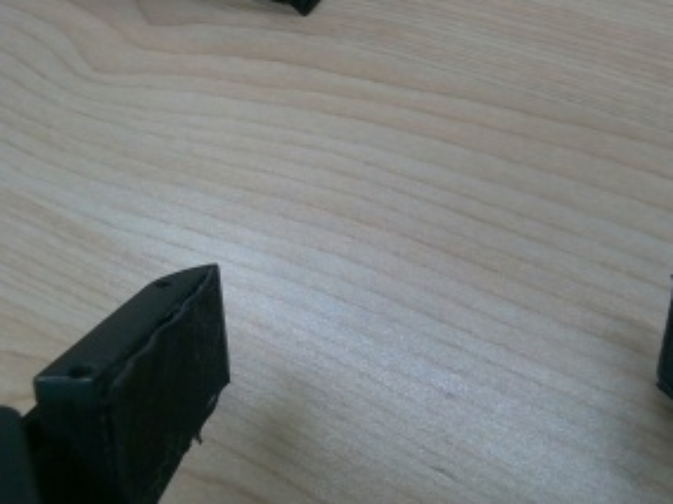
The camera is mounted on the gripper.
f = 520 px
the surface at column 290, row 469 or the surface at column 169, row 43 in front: The surface at column 290, row 469.
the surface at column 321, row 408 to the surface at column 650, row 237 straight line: 8.1 cm.
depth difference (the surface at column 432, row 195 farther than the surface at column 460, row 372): 2.1 cm.
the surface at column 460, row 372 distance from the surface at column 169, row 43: 14.3 cm.
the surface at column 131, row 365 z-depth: 6.6 cm.
